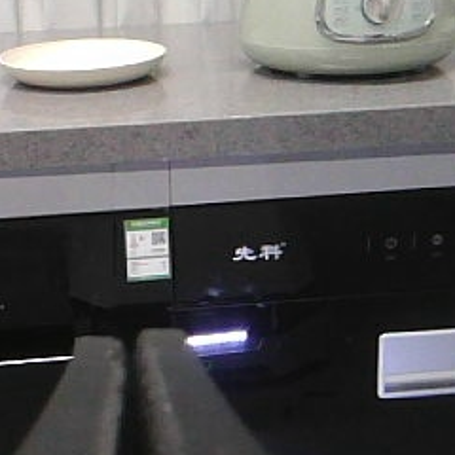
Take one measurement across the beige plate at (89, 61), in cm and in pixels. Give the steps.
Physical span ≈ 17.7 cm
Edges: (7, 68), (162, 56)
Span in the image = √((162 - 7)² + (68 - 56)²) = 155 px
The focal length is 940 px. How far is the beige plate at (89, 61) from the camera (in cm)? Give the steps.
Depth = focal length · physical span / span in the image = 940 · 17.7 / 155 = 107.3 cm
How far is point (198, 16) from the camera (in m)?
1.51
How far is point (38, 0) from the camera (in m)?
1.50
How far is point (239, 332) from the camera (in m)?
0.95
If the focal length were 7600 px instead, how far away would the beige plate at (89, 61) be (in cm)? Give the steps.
Depth = focal length · physical span / span in the image = 7600 · 17.7 / 155 = 867.9 cm
